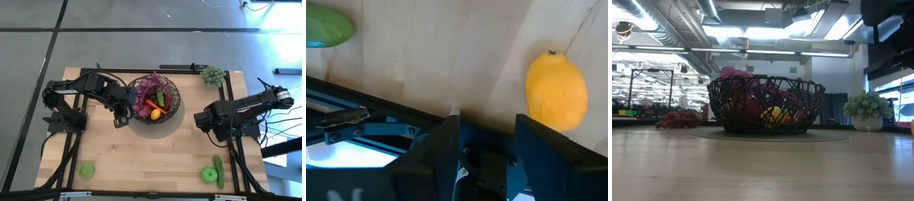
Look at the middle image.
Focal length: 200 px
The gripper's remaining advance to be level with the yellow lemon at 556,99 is 0.049 metres.
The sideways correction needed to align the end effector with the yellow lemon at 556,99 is 0.062 metres to the right.
